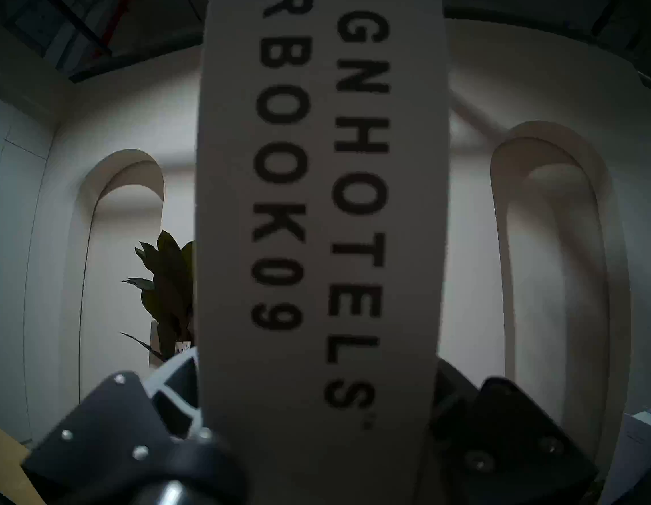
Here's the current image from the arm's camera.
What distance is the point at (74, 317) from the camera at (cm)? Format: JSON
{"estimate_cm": 160.7}
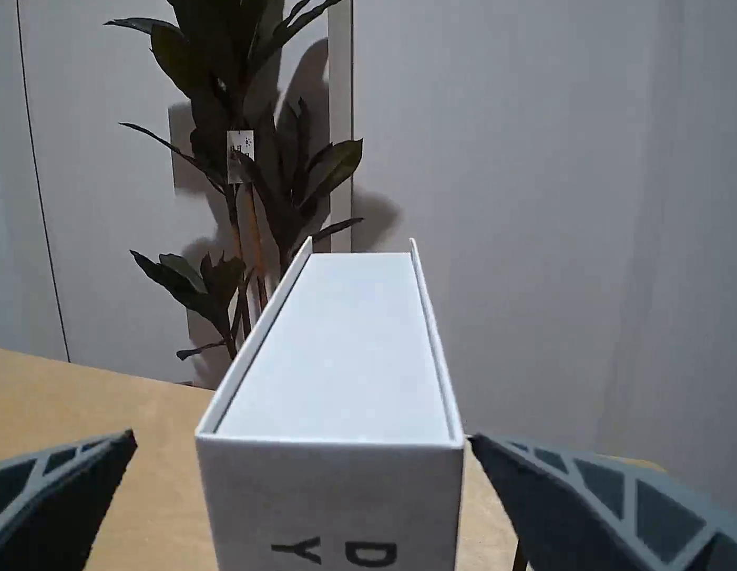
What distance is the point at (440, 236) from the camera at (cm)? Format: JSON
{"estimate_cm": 150.7}
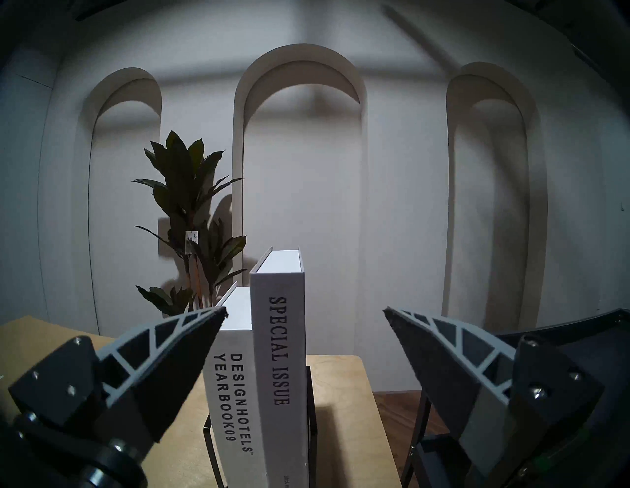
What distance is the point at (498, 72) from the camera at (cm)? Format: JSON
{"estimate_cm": 133.0}
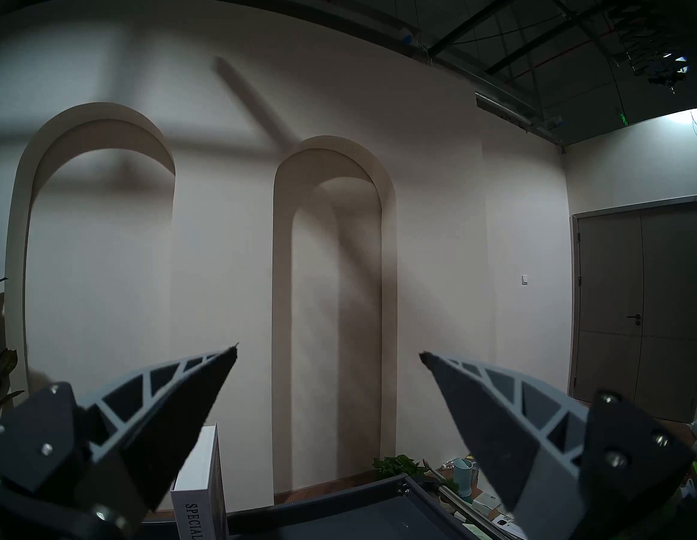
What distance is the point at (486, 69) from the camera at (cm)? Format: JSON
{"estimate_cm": 312.7}
